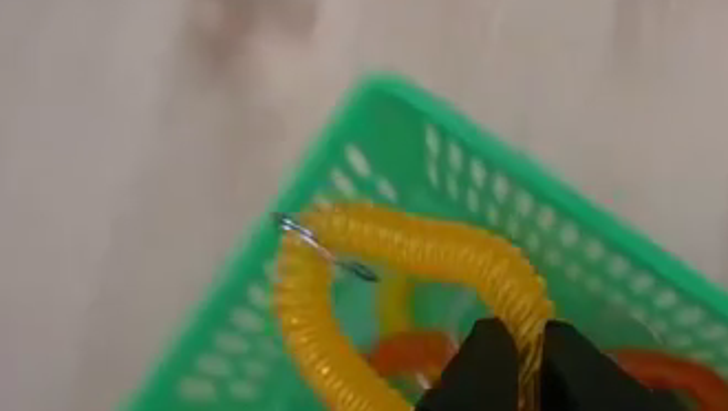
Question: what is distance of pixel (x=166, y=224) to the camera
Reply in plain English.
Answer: The depth is 9 inches.

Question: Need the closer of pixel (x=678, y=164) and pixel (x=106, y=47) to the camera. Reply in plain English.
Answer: Pixel (x=678, y=164) sits closer.

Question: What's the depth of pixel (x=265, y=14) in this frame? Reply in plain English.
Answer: Somewhere near 9 inches.

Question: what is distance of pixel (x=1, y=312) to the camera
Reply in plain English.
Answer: I'd estimate 9 inches.

